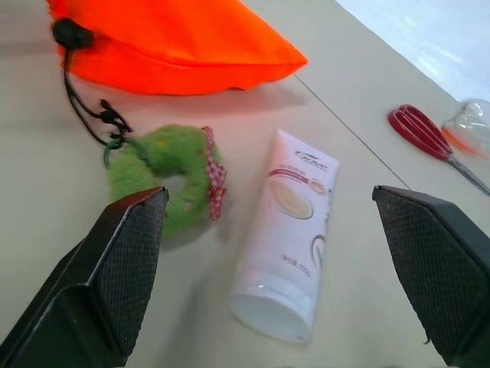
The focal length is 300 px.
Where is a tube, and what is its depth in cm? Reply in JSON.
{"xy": [288, 229], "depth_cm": 16.9}
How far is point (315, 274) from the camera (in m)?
0.156
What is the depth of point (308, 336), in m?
0.147
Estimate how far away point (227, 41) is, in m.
0.230
